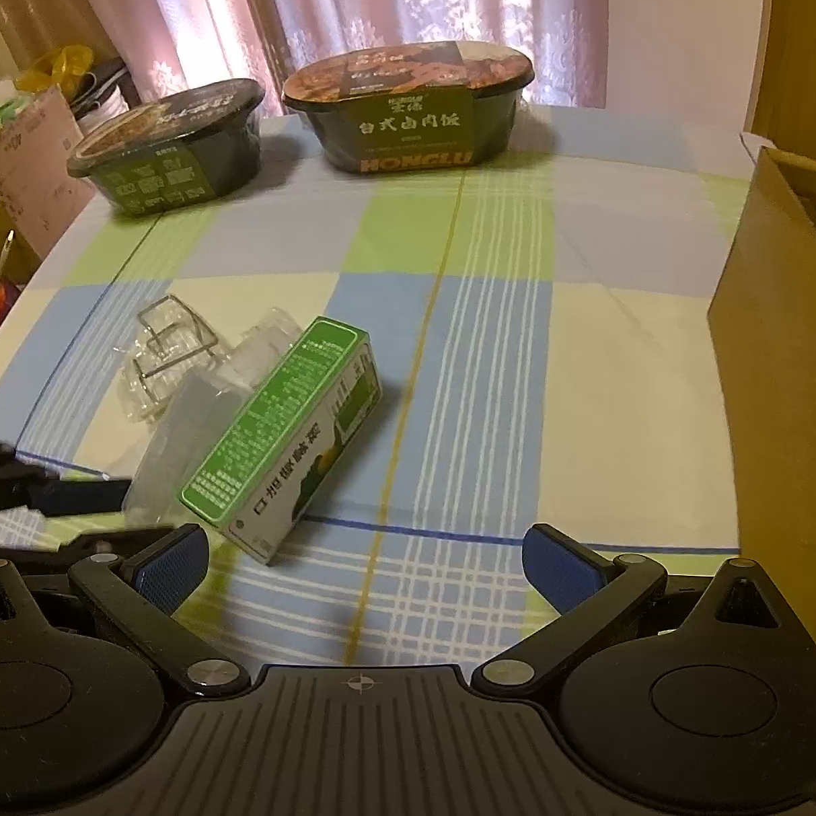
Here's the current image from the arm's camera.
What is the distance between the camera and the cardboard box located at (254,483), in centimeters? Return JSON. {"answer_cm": 20.7}
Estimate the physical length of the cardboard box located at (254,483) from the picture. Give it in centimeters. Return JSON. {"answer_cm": 11.1}
